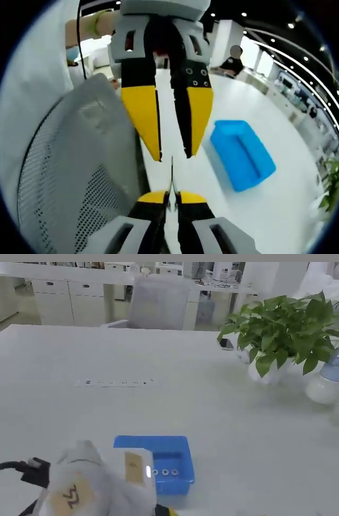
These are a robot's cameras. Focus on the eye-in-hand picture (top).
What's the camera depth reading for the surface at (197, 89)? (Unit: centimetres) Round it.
~7 centimeters
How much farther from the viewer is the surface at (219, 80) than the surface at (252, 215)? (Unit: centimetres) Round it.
~59 centimeters
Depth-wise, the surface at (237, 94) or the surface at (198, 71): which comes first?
the surface at (198, 71)
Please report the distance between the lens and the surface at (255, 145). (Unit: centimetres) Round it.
~24 centimeters
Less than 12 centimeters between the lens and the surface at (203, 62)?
yes
